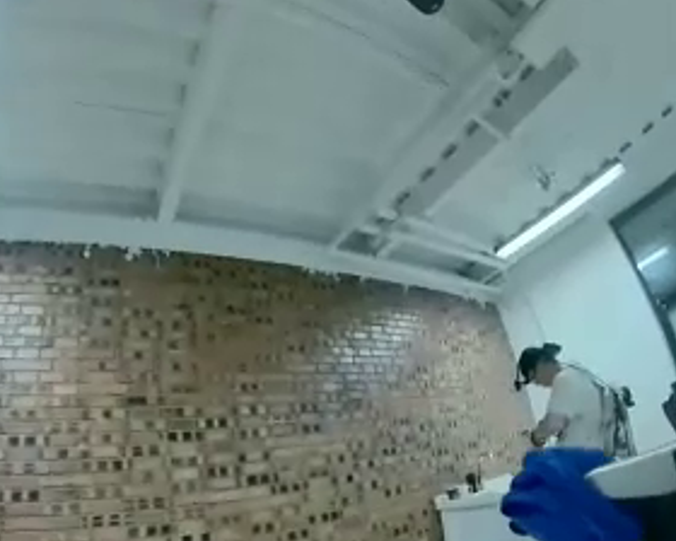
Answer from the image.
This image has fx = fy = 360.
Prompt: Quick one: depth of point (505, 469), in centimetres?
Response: Point (505, 469) sits about 403 centimetres away.

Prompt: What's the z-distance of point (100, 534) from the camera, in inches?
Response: Maybe 55 inches.

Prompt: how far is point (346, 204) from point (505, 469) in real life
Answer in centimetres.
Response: Best guess: 351 centimetres.

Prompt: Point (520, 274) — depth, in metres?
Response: It's about 5.99 metres away.

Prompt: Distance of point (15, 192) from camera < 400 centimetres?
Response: yes

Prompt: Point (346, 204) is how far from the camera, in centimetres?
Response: It's 421 centimetres away.

